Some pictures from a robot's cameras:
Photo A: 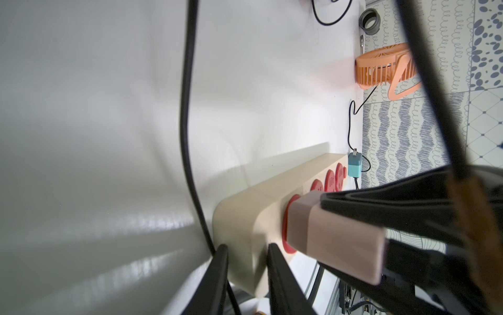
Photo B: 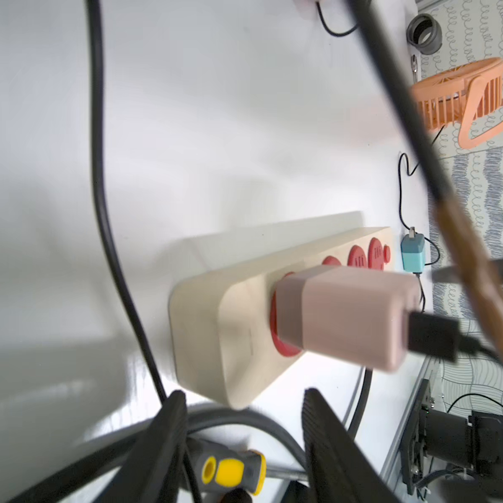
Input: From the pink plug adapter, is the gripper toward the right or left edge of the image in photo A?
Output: Left.
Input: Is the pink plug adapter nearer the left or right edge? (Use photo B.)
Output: Right.
